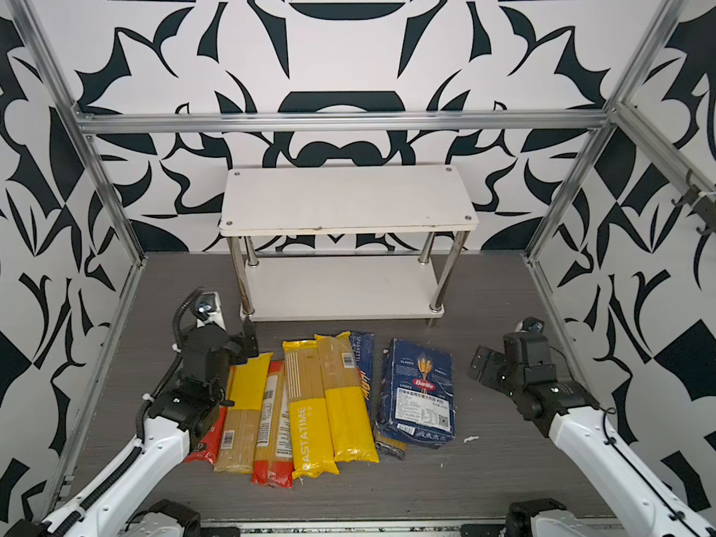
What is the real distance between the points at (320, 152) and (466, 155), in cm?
35.8
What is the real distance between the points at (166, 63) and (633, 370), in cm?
117.8
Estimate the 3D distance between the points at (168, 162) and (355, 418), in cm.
76.4
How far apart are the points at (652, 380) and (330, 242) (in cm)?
81.5
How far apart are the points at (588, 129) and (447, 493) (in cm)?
87.0
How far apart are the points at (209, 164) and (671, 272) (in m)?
1.024
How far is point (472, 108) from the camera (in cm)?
95.2
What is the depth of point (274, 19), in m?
0.810
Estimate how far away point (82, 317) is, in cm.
101.0
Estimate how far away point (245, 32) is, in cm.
82.4
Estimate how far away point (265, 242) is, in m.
1.247
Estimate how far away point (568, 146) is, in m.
1.016
